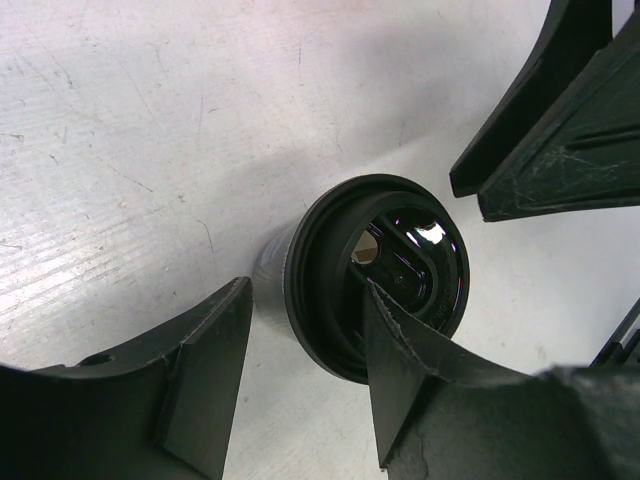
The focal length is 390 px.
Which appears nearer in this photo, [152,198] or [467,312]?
[152,198]

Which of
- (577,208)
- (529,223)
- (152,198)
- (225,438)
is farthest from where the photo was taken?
(529,223)

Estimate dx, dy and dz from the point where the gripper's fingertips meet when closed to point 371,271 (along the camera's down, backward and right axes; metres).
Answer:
(-0.007, -0.005, 0.026)

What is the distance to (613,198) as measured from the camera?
0.442ft

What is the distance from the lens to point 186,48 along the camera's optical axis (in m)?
0.234

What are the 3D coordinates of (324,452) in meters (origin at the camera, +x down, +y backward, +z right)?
(0.133, -0.251, 0.004)

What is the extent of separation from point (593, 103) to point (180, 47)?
0.214m

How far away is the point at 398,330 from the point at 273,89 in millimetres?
212

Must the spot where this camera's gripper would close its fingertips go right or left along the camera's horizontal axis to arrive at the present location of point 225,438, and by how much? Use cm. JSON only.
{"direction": "left", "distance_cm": 2.2}

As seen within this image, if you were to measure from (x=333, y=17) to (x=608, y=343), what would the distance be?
17.24 inches

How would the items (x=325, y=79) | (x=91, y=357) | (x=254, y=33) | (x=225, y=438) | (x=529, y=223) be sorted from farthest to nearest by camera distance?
(x=529, y=223)
(x=325, y=79)
(x=254, y=33)
(x=225, y=438)
(x=91, y=357)

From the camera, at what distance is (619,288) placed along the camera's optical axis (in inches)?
17.82

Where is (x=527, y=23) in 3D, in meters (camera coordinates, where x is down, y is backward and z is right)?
(-0.238, -0.418, 0.225)

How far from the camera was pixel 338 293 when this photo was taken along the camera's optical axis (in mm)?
142

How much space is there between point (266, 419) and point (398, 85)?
0.265m

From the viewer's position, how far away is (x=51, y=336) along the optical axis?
7.39 inches

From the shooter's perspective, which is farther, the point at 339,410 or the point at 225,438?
the point at 339,410

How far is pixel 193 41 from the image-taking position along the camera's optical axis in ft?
0.779

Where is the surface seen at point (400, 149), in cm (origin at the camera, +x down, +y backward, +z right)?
(-7.5, -31.0, 6.5)

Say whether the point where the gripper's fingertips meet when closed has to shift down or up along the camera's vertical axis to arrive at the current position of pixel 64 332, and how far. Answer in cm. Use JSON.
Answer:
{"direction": "down", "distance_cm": 2.6}

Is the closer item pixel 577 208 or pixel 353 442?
pixel 577 208

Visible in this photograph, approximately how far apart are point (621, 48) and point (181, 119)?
20.5 cm

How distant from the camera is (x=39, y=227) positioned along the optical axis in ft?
0.623

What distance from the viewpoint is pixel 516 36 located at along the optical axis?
1.328 feet

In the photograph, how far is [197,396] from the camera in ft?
0.288

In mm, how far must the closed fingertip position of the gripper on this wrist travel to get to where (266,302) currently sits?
91

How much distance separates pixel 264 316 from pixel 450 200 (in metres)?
0.189
